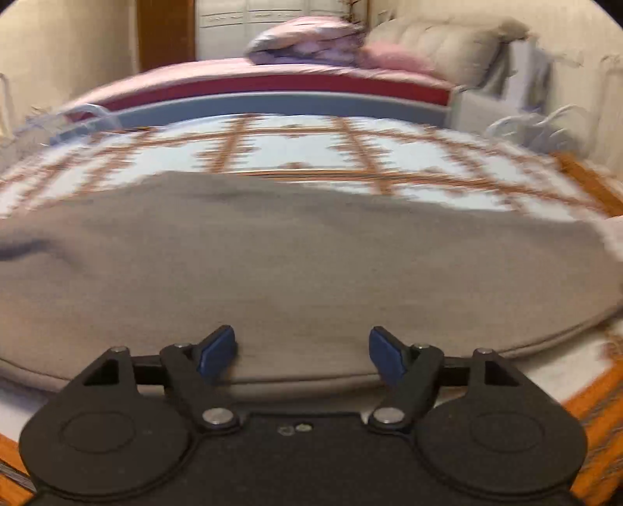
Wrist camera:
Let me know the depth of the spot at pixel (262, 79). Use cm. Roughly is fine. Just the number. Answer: 95
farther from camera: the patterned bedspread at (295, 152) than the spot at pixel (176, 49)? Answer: no
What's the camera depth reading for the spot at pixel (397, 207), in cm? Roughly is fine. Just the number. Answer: 26
